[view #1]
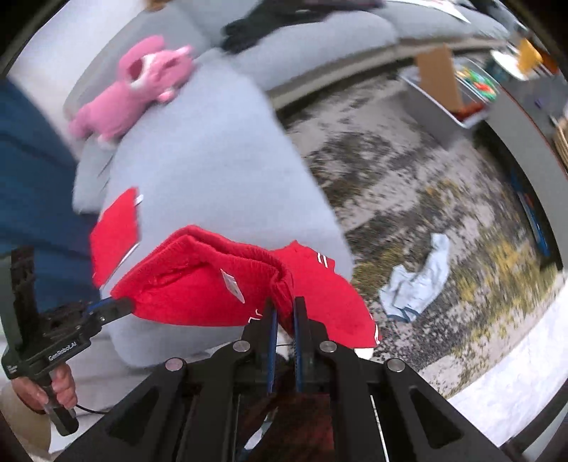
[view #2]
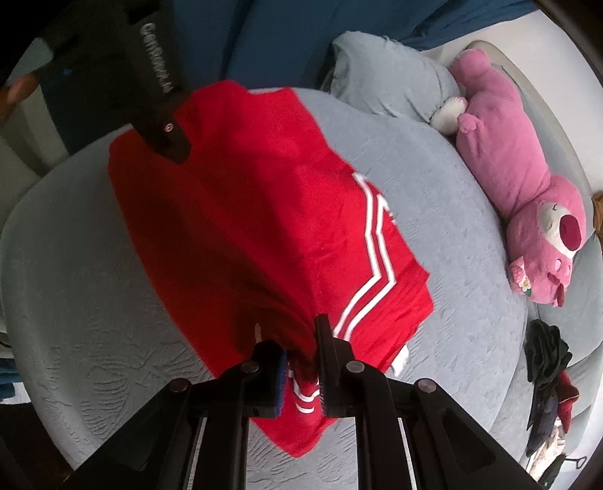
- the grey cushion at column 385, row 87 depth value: 398 millimeters
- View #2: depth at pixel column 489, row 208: 476 millimeters
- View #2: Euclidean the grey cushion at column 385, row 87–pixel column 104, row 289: 615 millimeters
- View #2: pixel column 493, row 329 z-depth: 315 millimeters
